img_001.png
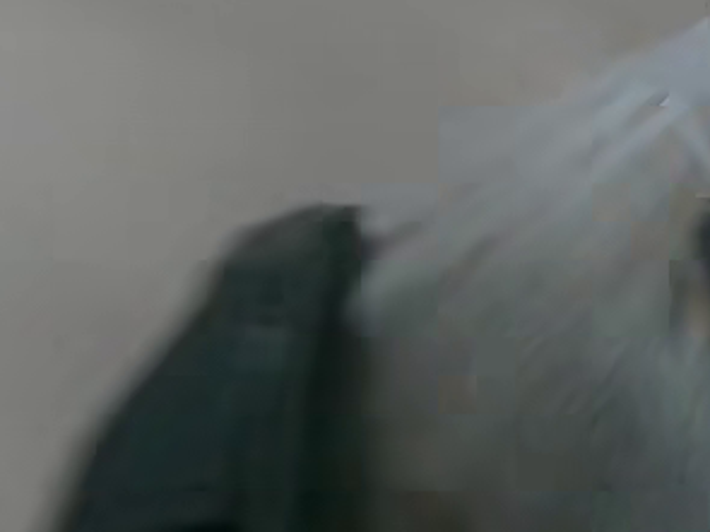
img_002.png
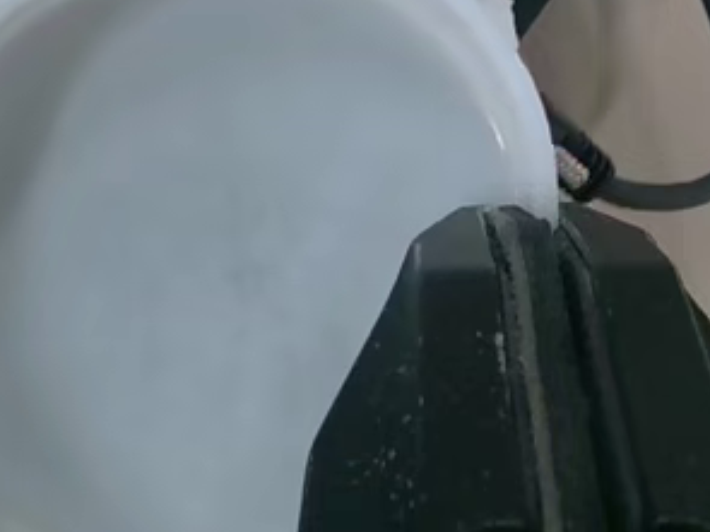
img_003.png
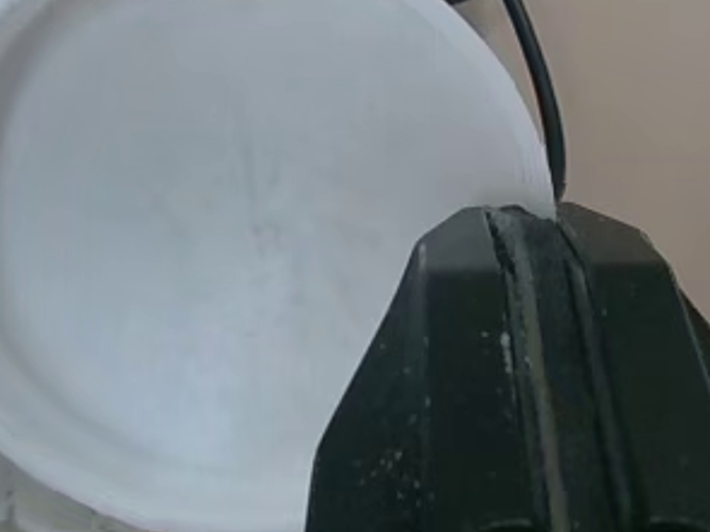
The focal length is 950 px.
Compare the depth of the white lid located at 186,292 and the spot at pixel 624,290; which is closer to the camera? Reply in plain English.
Of the white lid located at 186,292 and the spot at pixel 624,290, nearest the camera position is the spot at pixel 624,290.
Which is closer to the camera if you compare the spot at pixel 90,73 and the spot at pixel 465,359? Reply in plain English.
In the depth comparison of the spot at pixel 90,73 and the spot at pixel 465,359, the closer one is the spot at pixel 465,359.
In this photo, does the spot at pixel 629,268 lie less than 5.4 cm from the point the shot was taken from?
nope
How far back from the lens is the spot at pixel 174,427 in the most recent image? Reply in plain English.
The image puts the spot at pixel 174,427 in the most recent image at a depth of 11.0 cm.
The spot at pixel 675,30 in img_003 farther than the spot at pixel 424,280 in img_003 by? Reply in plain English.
The depth of the spot at pixel 675,30 in img_003 minus the depth of the spot at pixel 424,280 in img_003 comes out to 26.3 cm.
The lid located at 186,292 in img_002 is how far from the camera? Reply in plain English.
Measured from the camera, the lid located at 186,292 in img_002 is 10.9 cm away.
